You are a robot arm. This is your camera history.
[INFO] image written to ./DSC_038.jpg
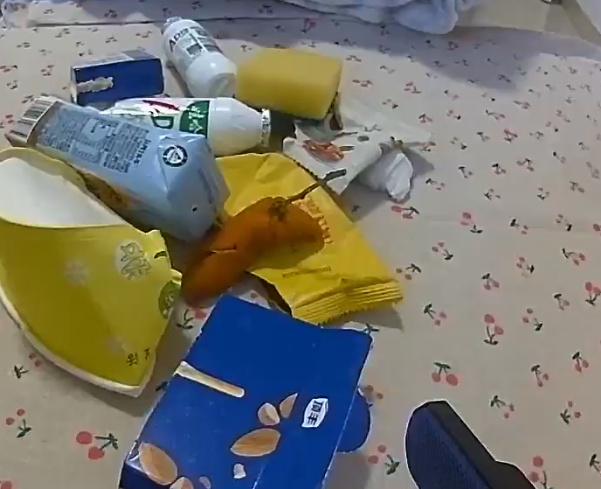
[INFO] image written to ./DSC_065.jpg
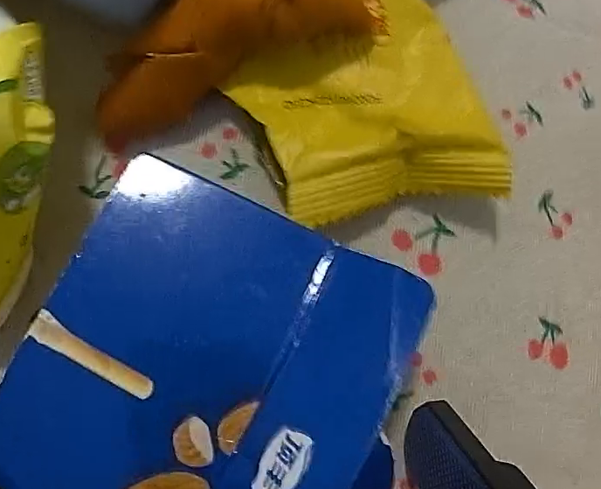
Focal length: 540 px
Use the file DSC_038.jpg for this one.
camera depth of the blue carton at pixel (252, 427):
19.0 cm
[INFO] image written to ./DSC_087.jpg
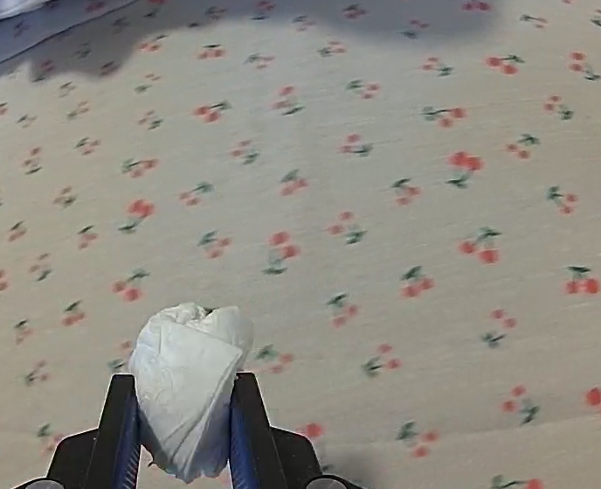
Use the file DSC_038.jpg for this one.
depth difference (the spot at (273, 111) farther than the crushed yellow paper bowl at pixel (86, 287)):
14.5 cm
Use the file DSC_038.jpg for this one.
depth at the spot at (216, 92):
35.5 cm
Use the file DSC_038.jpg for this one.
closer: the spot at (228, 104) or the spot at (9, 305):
the spot at (9, 305)
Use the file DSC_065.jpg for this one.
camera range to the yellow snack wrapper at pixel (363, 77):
13.4 cm
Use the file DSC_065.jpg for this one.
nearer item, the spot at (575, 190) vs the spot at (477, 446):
the spot at (477, 446)
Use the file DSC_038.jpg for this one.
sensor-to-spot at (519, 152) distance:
38.5 cm
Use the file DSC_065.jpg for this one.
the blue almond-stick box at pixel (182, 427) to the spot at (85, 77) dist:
10.4 cm
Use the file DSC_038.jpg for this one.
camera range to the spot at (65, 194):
21.2 cm
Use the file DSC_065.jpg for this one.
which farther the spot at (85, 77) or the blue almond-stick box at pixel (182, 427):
the spot at (85, 77)
